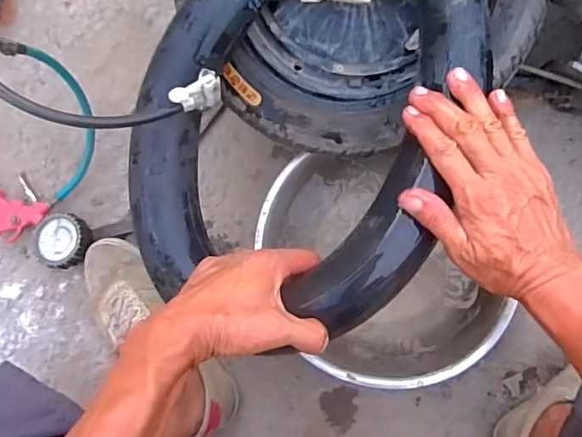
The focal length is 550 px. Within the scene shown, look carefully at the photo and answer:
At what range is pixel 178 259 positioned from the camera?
51.0cm

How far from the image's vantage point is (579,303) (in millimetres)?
386

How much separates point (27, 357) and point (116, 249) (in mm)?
210

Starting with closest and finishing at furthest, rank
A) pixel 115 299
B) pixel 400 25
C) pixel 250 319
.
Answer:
1. pixel 250 319
2. pixel 400 25
3. pixel 115 299

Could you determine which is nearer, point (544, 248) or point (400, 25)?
point (544, 248)

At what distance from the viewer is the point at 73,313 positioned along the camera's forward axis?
2.457 ft

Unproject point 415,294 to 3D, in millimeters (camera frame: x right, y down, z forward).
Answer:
(141, 84, 632)

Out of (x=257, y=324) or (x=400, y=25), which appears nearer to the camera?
(x=257, y=324)

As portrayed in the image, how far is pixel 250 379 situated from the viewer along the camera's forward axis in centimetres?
70.0

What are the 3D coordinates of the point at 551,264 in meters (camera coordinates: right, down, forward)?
(0.190, 0.032, 0.408)

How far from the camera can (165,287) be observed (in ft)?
1.642

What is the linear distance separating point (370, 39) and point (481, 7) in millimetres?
108

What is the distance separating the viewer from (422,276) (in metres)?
0.630

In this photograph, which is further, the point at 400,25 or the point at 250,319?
the point at 400,25

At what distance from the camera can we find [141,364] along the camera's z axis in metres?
0.381

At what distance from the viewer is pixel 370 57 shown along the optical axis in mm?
528

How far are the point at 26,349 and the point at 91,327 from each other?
3.79 inches

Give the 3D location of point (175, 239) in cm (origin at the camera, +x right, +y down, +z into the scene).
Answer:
(-10.8, 1.8, 51.5)

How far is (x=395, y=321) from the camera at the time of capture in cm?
63.5

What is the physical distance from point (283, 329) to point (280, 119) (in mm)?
231

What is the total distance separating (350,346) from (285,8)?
36.9cm

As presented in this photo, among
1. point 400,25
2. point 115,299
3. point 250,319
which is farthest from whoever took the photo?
point 115,299

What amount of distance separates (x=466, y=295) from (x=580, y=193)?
7.44 inches
